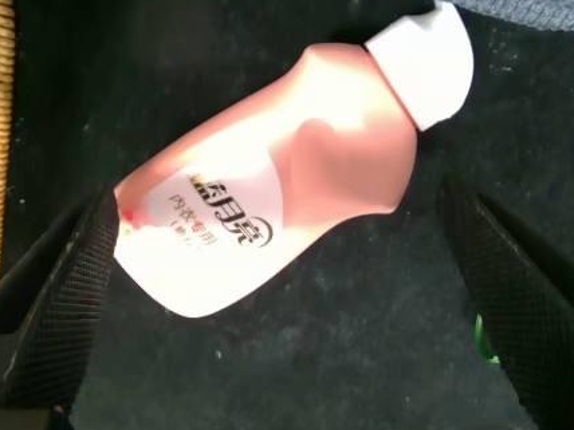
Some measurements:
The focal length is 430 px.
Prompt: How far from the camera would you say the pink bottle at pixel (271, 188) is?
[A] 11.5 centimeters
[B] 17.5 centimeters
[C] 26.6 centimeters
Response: A

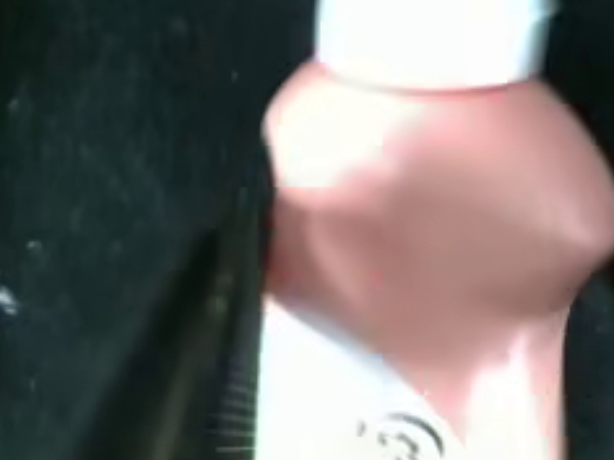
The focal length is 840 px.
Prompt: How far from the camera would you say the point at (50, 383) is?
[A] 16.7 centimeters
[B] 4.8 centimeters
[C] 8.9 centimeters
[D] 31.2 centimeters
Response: A

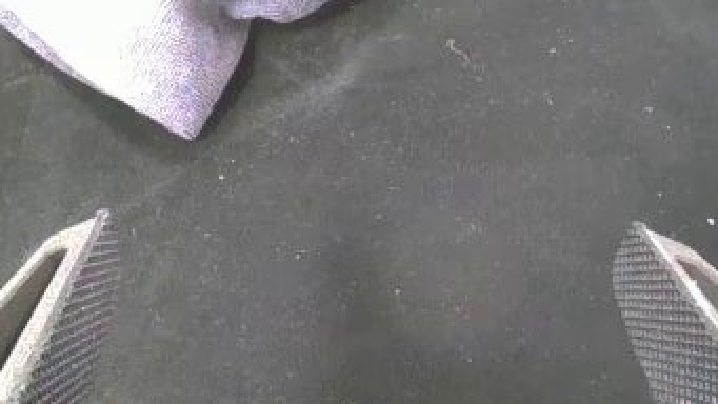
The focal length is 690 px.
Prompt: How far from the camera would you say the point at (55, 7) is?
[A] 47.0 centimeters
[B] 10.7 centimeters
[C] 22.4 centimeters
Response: C

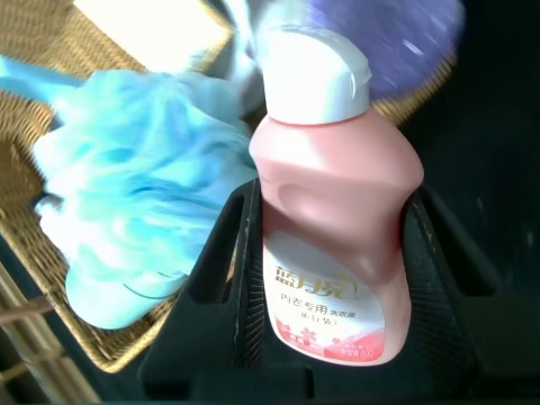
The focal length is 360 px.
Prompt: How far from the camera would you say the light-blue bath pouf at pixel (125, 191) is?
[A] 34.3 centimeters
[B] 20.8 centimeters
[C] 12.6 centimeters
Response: B

